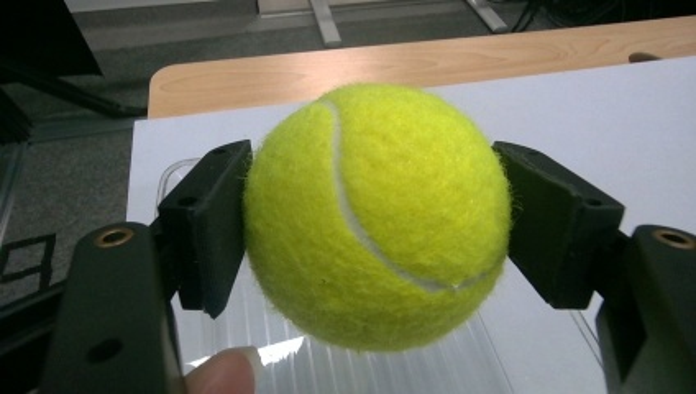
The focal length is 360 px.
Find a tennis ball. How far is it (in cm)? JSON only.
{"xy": [378, 192], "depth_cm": 7.4}
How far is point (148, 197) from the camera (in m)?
0.242
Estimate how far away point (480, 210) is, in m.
0.081
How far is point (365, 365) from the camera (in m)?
0.190
